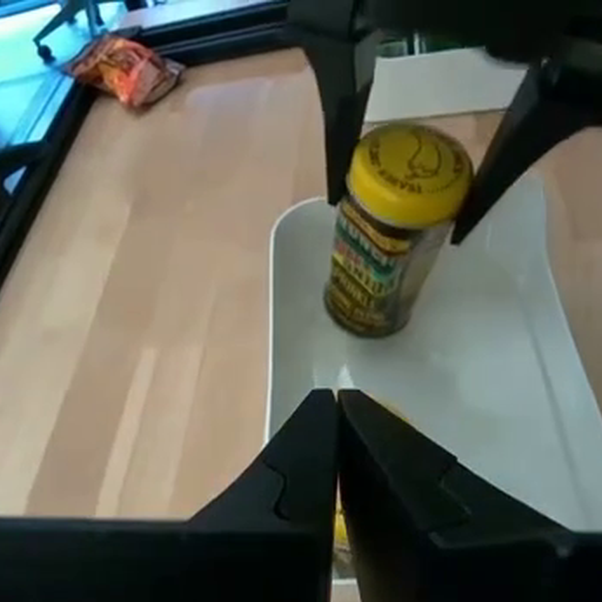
In reality, the brown packet at (117,66) is 6 cm wide.
The yellow-lidded jar at (411,164) is roughly 5 cm across.
In the real scene, the yellow-lidded jar at (411,164) and the brown packet at (117,66) are separated by 47 cm, point to point.
For the brown packet at (117,66) versus the yellow-lidded jar at (411,164), the deeper object is the brown packet.
